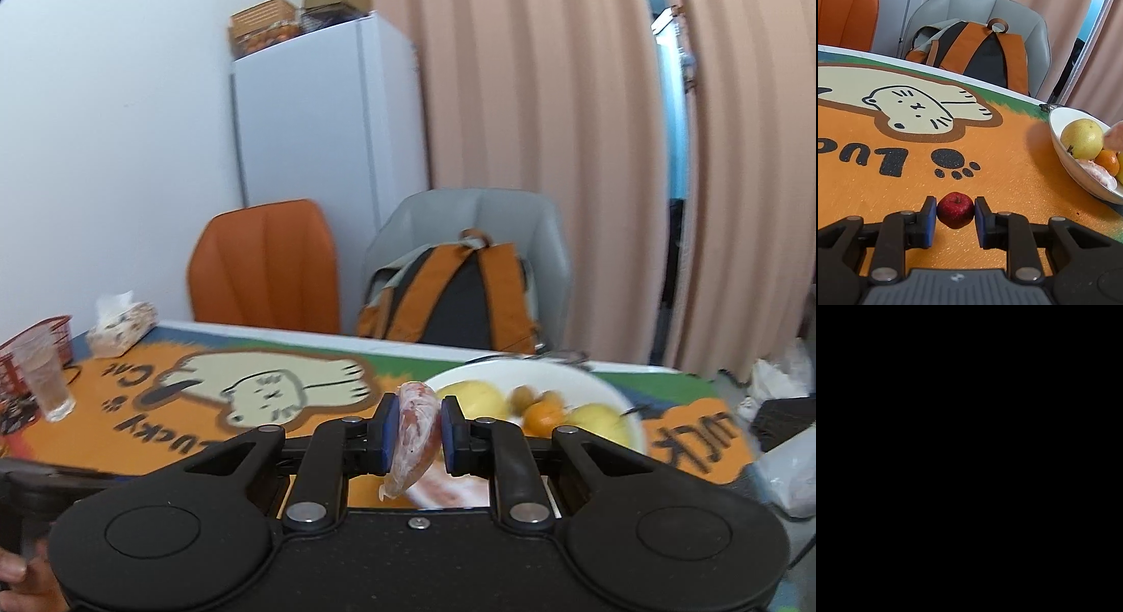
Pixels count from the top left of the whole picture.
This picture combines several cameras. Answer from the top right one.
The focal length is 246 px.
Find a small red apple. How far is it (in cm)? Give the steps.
Location: (955, 209)
Opposite edges: (945, 225), (966, 195)
Size in the image = √((966 − 945)² + (225 − 195)²) = 37 px
True size ≈ 2.2 cm
Distance from the camera = focal length × true size ÷ size in the image = 246 × 2.2 ÷ 37 = 14.6 cm
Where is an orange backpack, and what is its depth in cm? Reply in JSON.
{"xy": [975, 49], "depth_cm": 65.8}
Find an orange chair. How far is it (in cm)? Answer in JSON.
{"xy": [818, 6], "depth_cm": 71.6}
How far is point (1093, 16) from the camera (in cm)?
127.2
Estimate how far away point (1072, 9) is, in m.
1.230
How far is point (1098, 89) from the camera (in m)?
1.511
